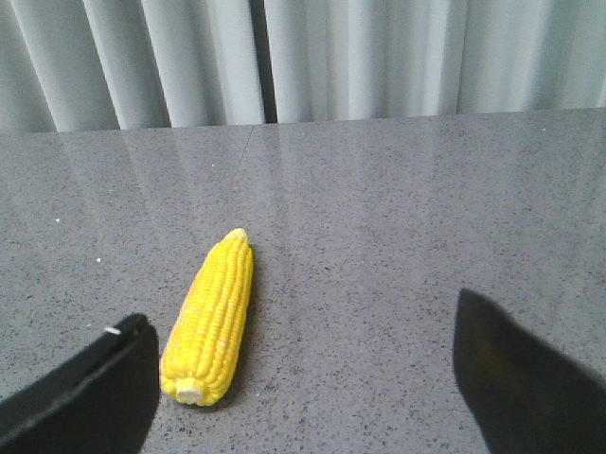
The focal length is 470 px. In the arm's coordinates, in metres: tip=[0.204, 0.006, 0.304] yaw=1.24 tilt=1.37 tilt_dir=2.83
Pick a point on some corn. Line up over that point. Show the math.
Corn: pixel (199, 359)
Going straight down, the gripper lands: below the picture
Error right in the picture ≈ -0.086 m
Error up in the picture ≈ 0.128 m
Picture right, in the arm's axes = (cos(yaw), sin(yaw)) = (cos(1.24), sin(1.24)) = (0.325, 0.946)
Picture up, in the arm's axes = (-sin(yaw), cos(yaw)) = (-0.946, 0.325)
Move = error right × picture right + error up × picture up = -0.086 × (0.325, 0.946) + 0.128 × (-0.946, 0.325) = (-0.149, -0.040) m
New position = tip + move = (0.204, 0.006) + (-0.149, -0.040) = (0.055, -0.034) m
Length of the move = √((-0.149)² + (-0.040)²) = 0.154 m
Lined up already (within 0.02 m)? 0.154 ≥ 0.02, so no
